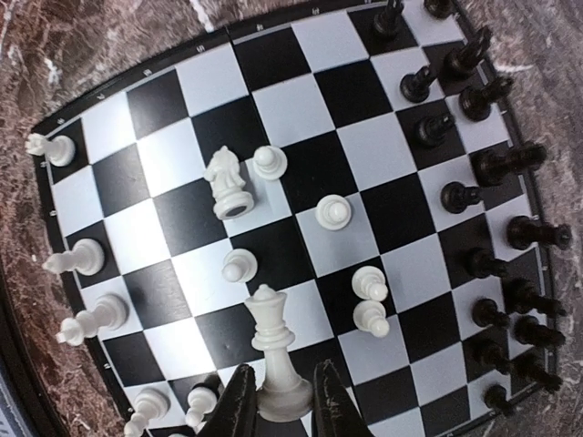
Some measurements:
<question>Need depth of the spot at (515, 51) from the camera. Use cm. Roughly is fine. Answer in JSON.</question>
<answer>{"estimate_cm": 15}</answer>
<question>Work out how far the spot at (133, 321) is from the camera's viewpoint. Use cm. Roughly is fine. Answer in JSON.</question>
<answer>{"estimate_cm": 15}</answer>
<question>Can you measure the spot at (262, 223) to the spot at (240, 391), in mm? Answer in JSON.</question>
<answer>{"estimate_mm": 83}</answer>
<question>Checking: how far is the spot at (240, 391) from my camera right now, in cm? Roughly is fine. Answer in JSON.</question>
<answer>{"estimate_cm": 7}</answer>
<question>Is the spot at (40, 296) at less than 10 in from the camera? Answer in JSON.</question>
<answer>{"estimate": true}</answer>
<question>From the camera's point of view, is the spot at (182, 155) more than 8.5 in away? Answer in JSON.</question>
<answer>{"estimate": false}</answer>
